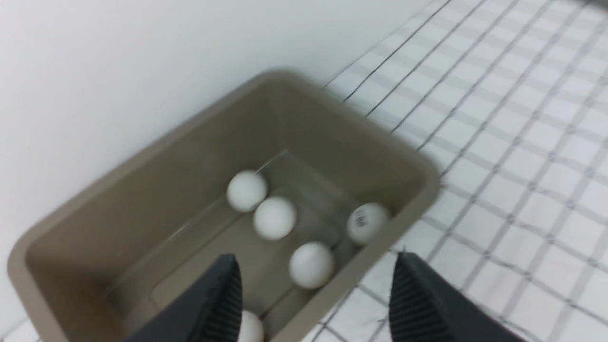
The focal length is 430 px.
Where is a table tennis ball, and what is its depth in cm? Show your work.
Position in the image: (311, 261)
Opposite edges: (291, 276), (332, 255)
Apparent size = √((332 - 291)² + (276 - 255)²) = 46 px
Physical size ≈ 4.0 cm
Depth = focal length × physical size / apparent size = 430 × 4.0 / 46 = 37.4 cm
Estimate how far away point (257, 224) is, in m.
0.41
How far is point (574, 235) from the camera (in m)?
0.39
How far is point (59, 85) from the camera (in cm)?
30.1
